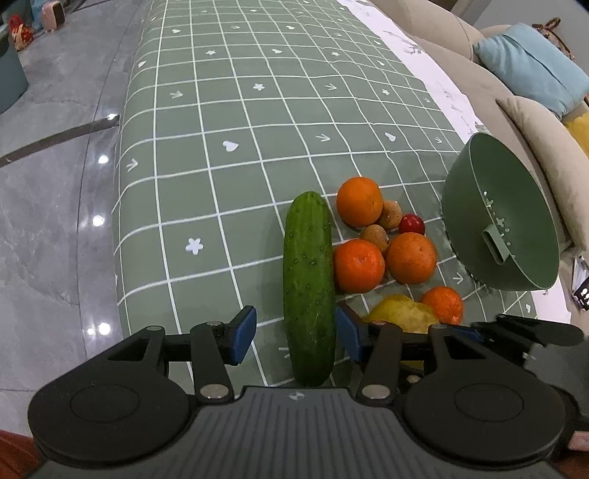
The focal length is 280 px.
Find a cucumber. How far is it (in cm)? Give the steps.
Pixel: (307, 265)
Opposite edges: (283, 289), (334, 288)
Size in pixels = sqrt((334 - 283)^2 + (289 - 288)^2) = 51 px
Physical size ≈ 3.5 cm
Depth = focal length * physical size / size in pixels = 280 * 3.5 / 51 = 19.2 cm
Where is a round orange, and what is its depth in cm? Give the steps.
Pixel: (359, 263)
Opposite edges: (358, 238), (360, 292)
Size in pixels = sqrt((360 - 358)^2 + (292 - 238)^2) = 54 px
Physical size ≈ 4.1 cm
Depth = focal length * physical size / size in pixels = 280 * 4.1 / 54 = 21.3 cm
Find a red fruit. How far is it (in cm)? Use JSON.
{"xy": [412, 223], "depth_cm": 24.0}
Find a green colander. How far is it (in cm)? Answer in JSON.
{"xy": [489, 231], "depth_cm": 18.3}
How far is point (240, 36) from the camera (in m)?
0.329
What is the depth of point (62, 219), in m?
0.533
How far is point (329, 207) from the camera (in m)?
0.249
